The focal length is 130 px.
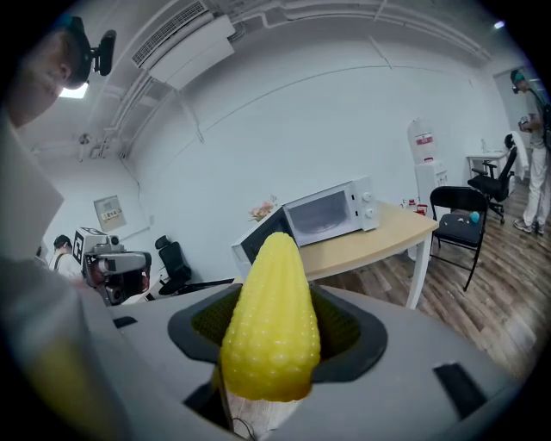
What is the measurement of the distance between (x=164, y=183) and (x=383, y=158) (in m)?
2.999

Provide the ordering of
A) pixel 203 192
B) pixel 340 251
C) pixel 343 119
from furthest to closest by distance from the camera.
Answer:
pixel 203 192 > pixel 343 119 > pixel 340 251

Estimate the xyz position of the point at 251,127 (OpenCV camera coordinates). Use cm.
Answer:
(-26.9, -103.2, 126.5)

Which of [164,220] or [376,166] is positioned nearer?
[376,166]

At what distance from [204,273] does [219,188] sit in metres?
1.442

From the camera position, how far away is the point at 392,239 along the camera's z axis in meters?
0.411

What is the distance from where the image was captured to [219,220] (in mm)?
1608

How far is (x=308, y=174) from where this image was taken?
1301 mm

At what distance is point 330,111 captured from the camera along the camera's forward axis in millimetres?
1088

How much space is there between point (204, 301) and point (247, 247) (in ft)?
0.840

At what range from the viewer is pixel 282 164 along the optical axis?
1314mm

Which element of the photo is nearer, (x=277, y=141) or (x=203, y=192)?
(x=277, y=141)

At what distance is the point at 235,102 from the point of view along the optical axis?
1208 millimetres

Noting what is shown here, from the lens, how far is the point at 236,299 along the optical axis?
0.096 metres

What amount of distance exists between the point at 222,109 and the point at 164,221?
195.5cm

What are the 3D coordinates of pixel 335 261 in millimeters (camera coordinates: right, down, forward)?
(231, 160, 468)

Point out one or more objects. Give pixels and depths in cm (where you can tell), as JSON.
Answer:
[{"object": "white microwave", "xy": [332, 211]}, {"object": "yellow corn cob", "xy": [271, 324], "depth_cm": 7.7}]

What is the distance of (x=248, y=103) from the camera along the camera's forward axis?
1.196 m
